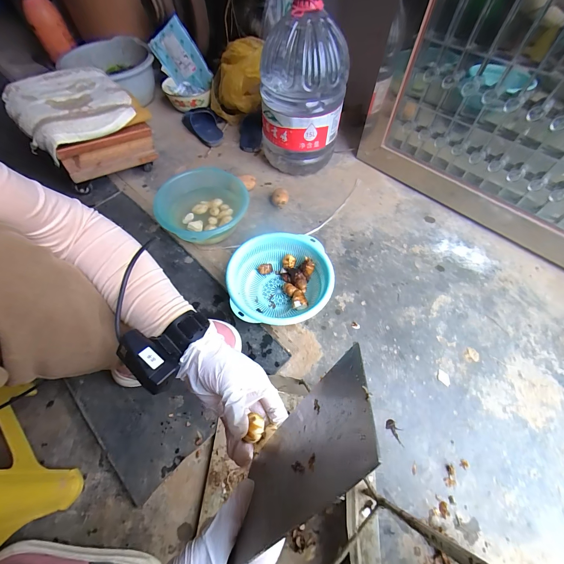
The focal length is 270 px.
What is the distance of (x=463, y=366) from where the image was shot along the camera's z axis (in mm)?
575

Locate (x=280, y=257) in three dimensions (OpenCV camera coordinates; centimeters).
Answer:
(-0.5, -6.4, 68.3)

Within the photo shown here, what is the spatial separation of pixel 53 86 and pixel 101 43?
49.7 centimetres

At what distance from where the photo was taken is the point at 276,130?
2.502ft

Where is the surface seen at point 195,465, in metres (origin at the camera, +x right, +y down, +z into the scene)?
(-0.158, 0.335, 0.488)

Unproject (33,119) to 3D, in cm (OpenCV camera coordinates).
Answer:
(-60.9, -39.8, 65.6)

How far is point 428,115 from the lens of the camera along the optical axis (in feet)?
2.344

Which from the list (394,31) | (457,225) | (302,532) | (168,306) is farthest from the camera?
(457,225)

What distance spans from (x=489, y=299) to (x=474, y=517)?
1.484 ft

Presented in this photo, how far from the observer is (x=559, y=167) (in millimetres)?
598

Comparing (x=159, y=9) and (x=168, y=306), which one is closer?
(x=168, y=306)

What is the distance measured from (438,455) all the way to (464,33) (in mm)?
901

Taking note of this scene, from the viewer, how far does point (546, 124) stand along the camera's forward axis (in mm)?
572

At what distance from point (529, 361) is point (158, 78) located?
1.486 meters

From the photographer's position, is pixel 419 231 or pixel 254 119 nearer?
pixel 419 231

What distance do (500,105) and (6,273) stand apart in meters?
0.899

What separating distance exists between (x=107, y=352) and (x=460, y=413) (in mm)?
625

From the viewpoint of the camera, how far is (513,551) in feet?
1.387

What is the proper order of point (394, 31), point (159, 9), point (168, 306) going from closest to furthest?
point (168, 306) → point (394, 31) → point (159, 9)

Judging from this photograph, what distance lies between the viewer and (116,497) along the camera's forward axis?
457 millimetres

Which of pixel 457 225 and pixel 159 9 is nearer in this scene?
pixel 457 225

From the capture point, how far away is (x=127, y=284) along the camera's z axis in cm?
30.3

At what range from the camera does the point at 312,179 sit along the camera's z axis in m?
0.858
